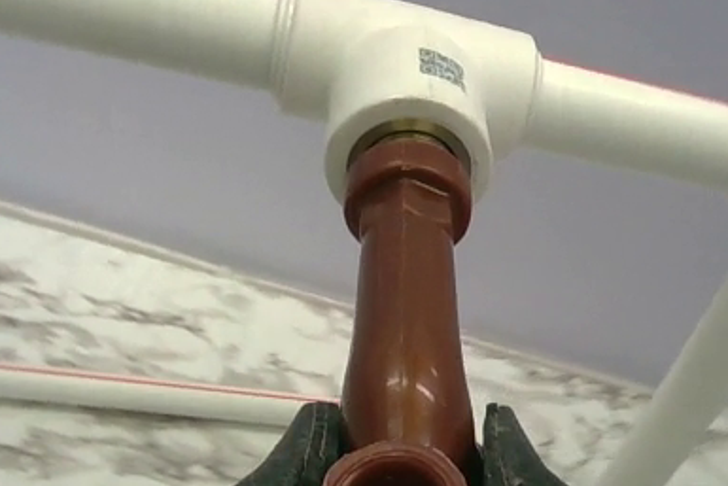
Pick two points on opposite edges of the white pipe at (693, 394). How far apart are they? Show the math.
True span ≈ 2.2 cm
Endpoints: (667, 377), (719, 411)
Span in pixels = √((719 - 667)² + (411 - 377)²) = 62 px
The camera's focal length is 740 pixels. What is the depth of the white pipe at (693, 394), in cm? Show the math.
Depth = focal length · true span / span in pixels = 740 · 2.2 / 62 = 26.3 cm
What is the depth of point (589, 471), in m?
0.624
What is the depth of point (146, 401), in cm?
54.5
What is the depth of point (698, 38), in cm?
52.0
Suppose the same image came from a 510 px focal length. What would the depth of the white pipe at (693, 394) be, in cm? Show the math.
Depth = focal length · true span / span in pixels = 510 · 2.2 / 62 = 18.1 cm
